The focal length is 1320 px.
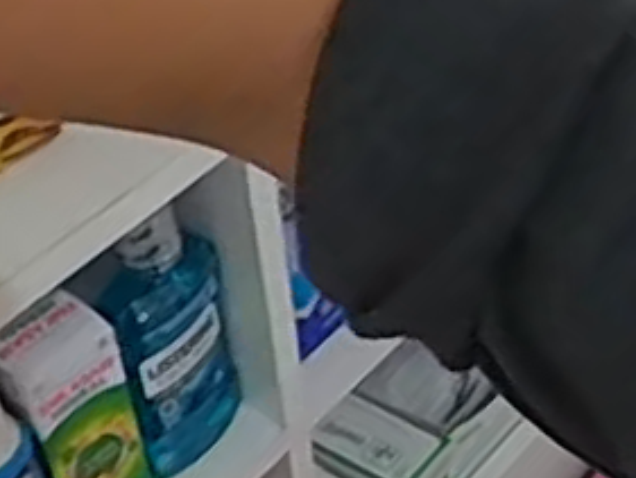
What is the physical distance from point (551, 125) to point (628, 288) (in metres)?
0.031

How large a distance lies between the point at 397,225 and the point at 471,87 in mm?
29

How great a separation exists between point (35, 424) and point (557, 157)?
0.443 metres

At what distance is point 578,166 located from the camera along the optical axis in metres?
0.230

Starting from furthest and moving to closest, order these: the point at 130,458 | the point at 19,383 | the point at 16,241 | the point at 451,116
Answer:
the point at 130,458
the point at 19,383
the point at 16,241
the point at 451,116

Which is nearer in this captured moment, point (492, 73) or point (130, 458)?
point (492, 73)

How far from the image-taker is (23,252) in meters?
0.534

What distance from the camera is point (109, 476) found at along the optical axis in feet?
2.207

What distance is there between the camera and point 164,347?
2.188 feet

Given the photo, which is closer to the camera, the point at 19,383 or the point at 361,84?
the point at 361,84

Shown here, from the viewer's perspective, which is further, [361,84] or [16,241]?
[16,241]

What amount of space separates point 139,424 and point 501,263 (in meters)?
0.469

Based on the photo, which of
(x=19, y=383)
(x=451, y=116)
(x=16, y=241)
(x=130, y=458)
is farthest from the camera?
(x=130, y=458)

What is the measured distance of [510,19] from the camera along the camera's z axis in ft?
0.777

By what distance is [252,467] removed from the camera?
27.43 inches

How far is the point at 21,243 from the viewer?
0.534 meters

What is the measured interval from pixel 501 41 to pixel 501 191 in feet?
0.087

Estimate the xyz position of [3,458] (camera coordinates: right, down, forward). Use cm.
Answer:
(-14.5, 10.1, 60.9)

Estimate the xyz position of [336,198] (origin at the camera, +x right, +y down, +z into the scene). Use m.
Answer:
(0.003, -0.008, 0.247)

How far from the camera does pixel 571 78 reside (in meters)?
0.234

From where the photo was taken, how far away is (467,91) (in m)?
0.233

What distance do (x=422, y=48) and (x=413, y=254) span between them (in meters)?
0.037

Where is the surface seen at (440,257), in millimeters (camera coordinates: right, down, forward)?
(22, 3, 240)
